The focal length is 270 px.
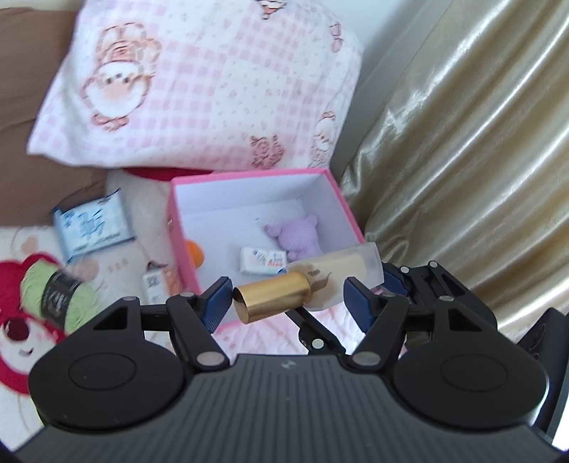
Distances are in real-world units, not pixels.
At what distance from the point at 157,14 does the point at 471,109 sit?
0.744 metres

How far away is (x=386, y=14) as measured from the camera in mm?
613

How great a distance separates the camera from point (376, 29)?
66.5 centimetres

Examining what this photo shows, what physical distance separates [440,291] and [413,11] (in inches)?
37.21

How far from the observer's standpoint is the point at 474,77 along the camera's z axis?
0.523 meters

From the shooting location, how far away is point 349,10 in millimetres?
563

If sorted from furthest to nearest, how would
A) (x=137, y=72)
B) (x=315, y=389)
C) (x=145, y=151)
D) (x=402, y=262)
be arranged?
1. (x=402, y=262)
2. (x=145, y=151)
3. (x=137, y=72)
4. (x=315, y=389)

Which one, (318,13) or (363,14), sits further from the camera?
(363,14)

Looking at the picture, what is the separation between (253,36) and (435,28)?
0.533 meters

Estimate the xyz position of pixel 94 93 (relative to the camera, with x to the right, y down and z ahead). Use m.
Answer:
(-0.248, -0.162, 0.245)

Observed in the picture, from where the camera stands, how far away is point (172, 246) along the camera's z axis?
39.2 cm

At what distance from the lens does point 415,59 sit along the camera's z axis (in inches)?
22.80

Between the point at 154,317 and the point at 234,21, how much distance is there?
1.423ft

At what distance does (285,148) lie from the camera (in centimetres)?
53.9

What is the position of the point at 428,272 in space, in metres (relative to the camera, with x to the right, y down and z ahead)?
(0.114, 0.042, 0.190)

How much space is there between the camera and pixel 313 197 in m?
0.531

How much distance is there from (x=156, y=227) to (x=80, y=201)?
0.138m

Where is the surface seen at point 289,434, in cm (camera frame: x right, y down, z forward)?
(0.0, 3.9, 3.7)

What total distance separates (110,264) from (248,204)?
273mm

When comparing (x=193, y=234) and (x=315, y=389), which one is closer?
(x=315, y=389)

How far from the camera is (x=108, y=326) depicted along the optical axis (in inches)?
2.74

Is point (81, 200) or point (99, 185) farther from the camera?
point (99, 185)

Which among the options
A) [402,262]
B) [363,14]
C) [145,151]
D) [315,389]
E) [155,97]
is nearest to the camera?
[315,389]
